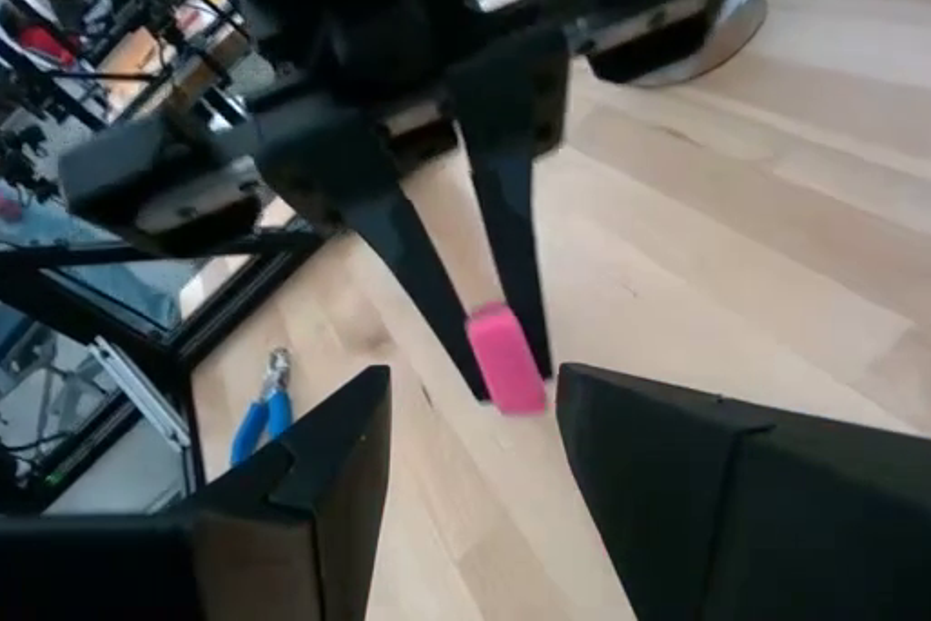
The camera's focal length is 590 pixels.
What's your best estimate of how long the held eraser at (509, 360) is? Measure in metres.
0.028 m
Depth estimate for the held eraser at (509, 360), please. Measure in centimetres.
14.5 cm
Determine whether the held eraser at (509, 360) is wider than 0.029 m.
no
